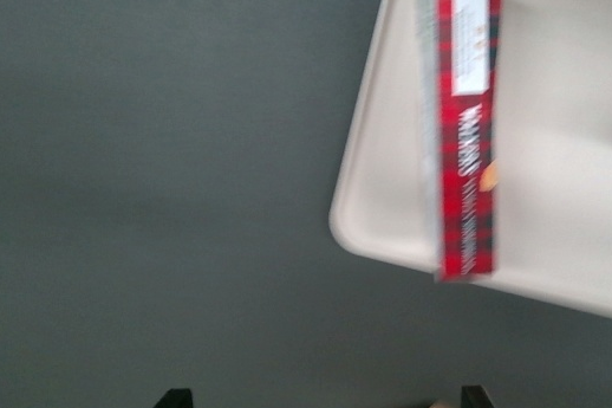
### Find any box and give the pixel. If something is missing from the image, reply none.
(466, 118)

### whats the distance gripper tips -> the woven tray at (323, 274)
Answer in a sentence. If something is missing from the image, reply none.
none

